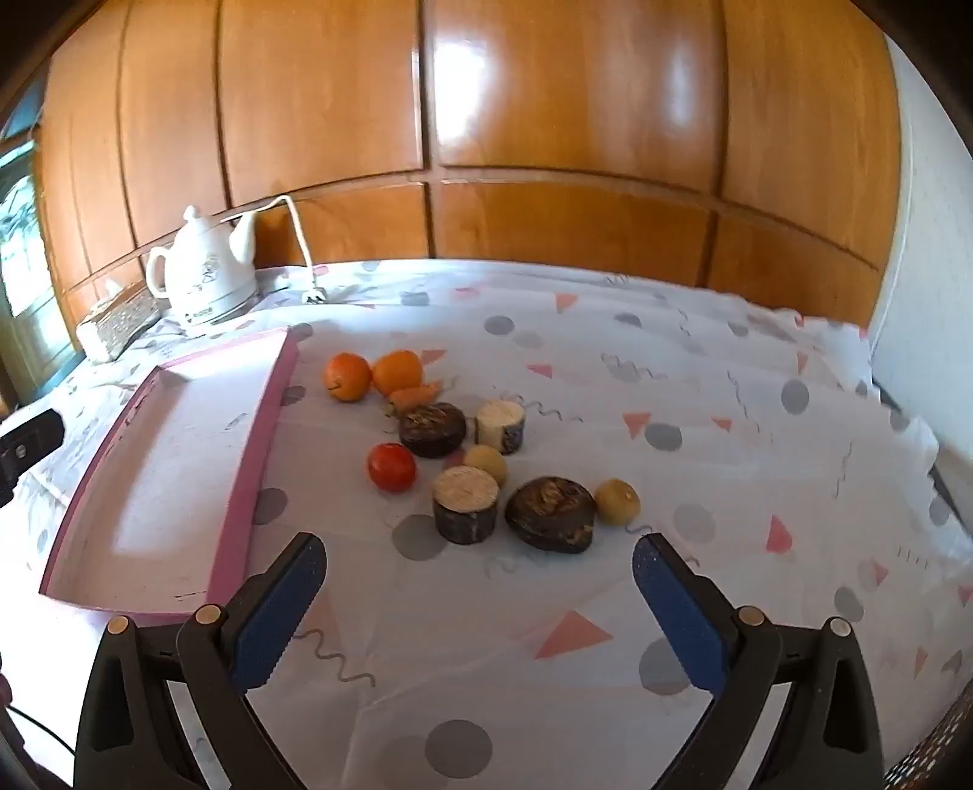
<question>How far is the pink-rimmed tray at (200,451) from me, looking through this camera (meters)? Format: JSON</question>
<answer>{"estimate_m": 0.242}</answer>
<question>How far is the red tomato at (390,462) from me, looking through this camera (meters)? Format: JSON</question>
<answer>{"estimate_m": 0.215}</answer>
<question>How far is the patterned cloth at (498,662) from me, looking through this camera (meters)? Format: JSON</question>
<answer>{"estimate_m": 0.141}</answer>
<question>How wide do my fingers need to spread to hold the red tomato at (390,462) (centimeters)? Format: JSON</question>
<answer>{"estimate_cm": 2.9}</answer>
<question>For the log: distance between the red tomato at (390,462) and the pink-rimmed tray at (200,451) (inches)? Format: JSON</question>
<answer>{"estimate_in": 6.9}</answer>
